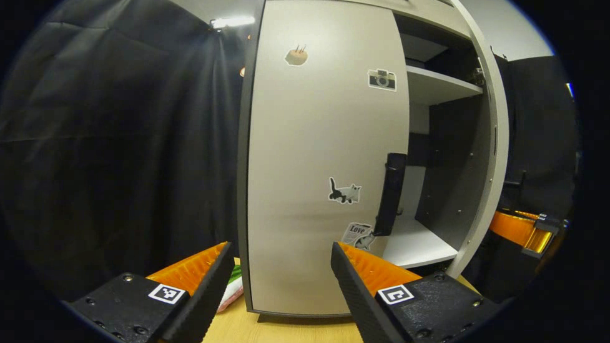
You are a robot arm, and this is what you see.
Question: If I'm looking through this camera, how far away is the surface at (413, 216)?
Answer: 612 mm

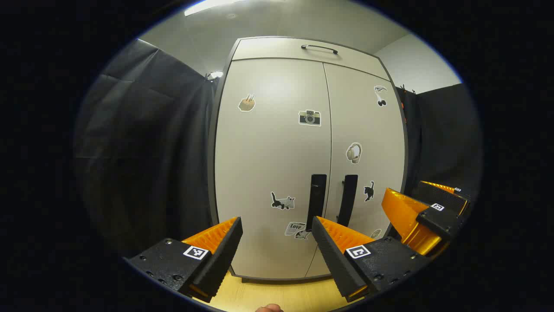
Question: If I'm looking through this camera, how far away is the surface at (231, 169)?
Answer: 262 mm

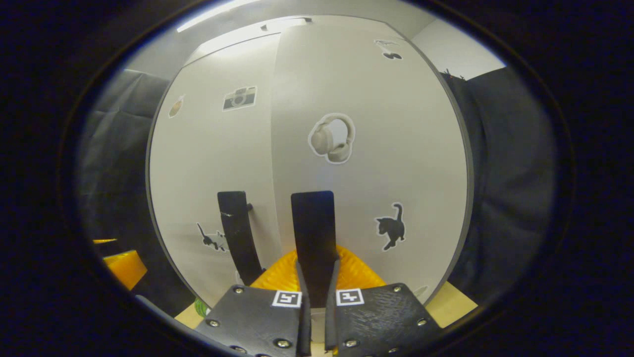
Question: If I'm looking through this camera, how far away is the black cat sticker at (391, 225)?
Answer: 145 mm

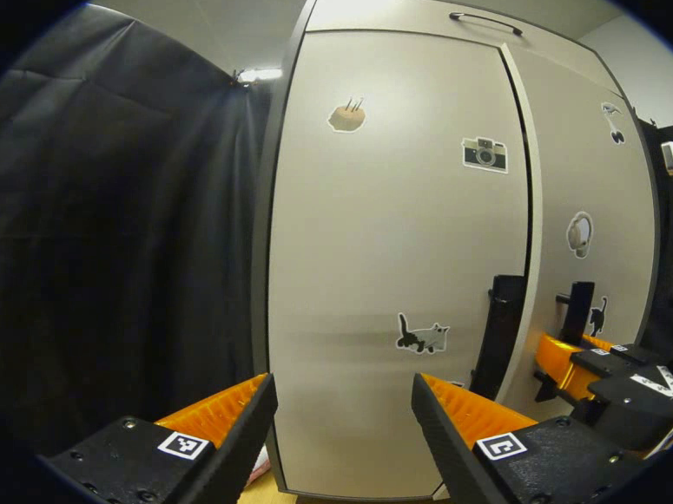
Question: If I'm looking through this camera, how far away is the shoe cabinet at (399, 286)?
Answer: 230 mm

